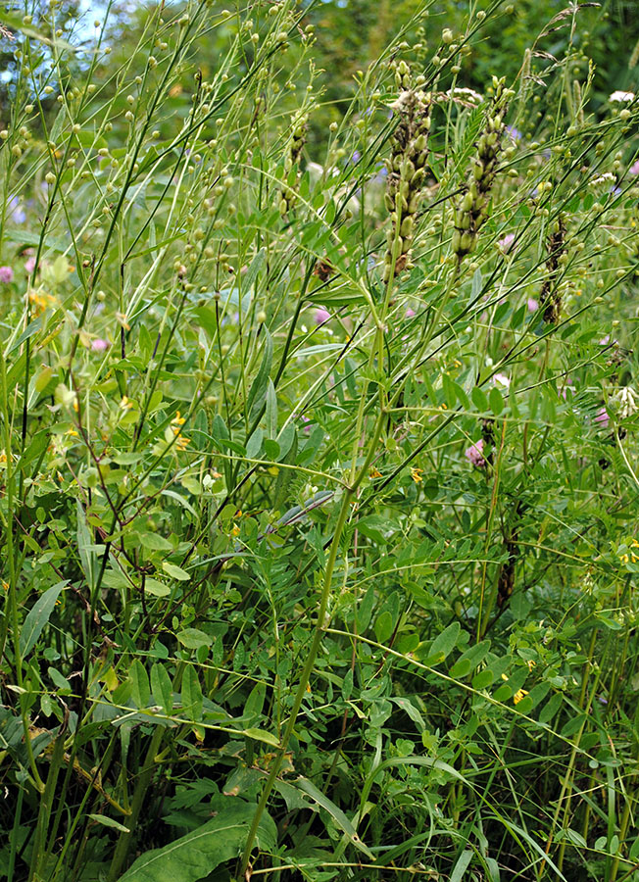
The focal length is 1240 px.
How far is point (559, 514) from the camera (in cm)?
75.6
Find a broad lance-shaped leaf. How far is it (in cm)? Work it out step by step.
Location: (38, 617)
Opposite edges: (20, 652), (65, 579)
Apparent size = √((65 − 20)² + (652 − 579)²) = 86 px
Real size ≈ 4.0 cm
Distance = focal length × real size ÷ apparent size = 1240 × 4.0 ÷ 86 = 57.7 cm
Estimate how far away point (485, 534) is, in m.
0.744
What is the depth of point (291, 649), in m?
0.637
